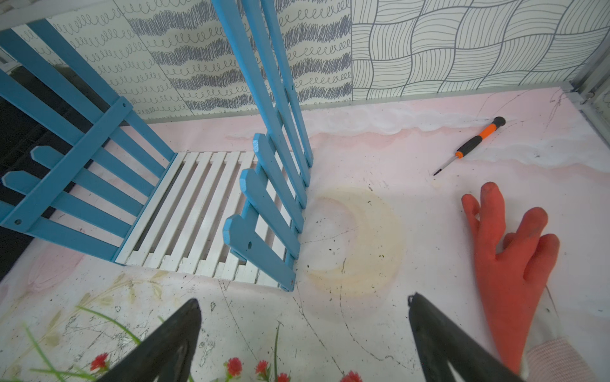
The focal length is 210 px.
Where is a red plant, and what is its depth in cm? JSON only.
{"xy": [98, 364], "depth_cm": 27.4}
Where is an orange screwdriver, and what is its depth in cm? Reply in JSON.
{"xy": [498, 122], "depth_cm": 32.5}
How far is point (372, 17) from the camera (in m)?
0.34
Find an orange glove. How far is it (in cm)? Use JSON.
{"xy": [513, 272], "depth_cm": 21.2}
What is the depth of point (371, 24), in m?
0.35
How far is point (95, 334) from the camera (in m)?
0.30
